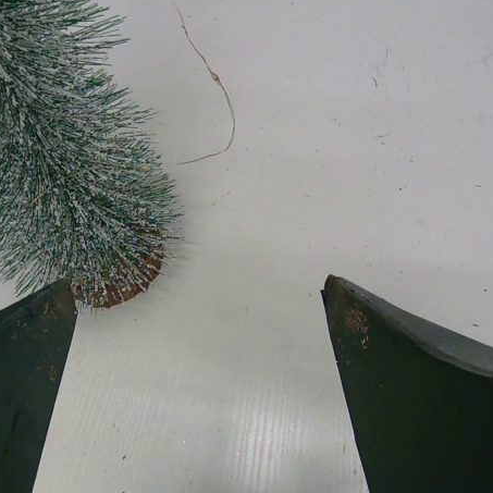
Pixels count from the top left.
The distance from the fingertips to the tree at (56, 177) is 4.5 inches.
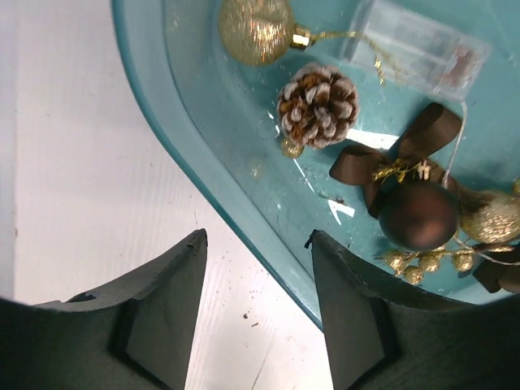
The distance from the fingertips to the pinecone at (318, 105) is 2.8 inches.
